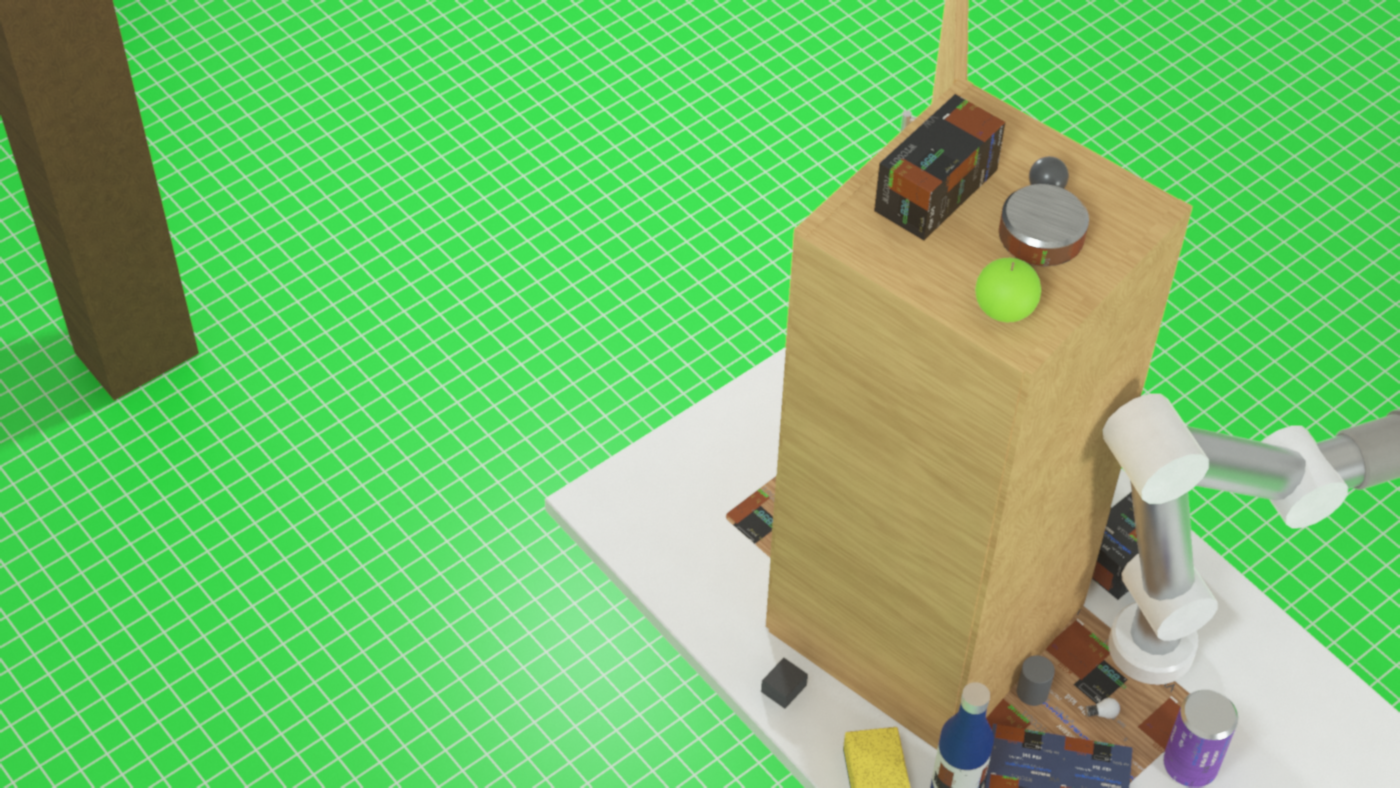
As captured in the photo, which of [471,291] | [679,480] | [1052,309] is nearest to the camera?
[1052,309]

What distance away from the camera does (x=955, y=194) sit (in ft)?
7.39

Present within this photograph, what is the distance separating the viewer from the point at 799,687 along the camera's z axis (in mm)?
2753

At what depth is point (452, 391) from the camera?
153.75 inches

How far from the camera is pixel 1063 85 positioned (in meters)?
4.39

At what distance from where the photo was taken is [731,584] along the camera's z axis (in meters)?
2.86

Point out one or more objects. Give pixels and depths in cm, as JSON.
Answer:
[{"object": "box", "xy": [939, 166], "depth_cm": 221.7}]

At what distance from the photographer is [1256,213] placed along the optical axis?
4.20 m

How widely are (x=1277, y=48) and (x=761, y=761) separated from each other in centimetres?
189.6

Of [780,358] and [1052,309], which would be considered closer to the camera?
[1052,309]

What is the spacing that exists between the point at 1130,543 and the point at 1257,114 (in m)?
1.76

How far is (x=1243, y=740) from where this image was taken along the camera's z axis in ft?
8.98

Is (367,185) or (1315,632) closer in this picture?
(1315,632)

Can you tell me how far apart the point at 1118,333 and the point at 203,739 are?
175.8cm

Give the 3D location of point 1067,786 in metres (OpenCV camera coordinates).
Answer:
(0.430, 0.459, 2.674)

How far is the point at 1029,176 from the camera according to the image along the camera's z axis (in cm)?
227.8

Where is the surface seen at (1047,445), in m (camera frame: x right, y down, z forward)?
(0.353, 0.052, 2.324)

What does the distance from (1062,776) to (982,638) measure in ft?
0.85
